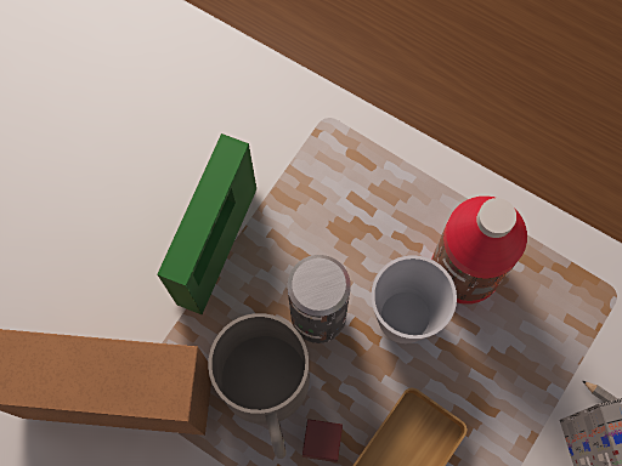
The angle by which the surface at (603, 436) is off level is 89 deg.
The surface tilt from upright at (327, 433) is 90 deg.
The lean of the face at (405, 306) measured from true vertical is 90 deg.
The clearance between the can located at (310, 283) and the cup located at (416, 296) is 19 mm.
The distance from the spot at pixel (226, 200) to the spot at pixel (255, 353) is 149 mm.
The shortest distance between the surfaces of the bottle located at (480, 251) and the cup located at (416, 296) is 5 mm.
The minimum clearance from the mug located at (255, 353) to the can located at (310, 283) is 9 mm.
